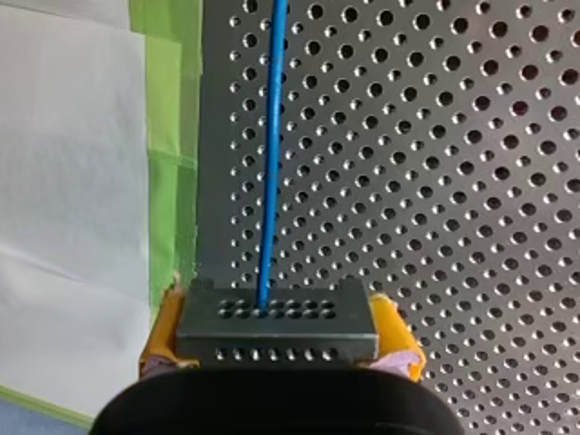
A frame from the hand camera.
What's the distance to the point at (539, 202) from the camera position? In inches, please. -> Depth: 13.2 inches.
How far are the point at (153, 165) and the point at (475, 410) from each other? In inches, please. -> I get 12.2 inches.
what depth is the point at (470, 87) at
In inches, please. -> It's roughly 12.5 inches from the lens.
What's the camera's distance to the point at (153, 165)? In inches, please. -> The depth is 16.0 inches.
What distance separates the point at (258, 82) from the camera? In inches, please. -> About 13.8 inches.
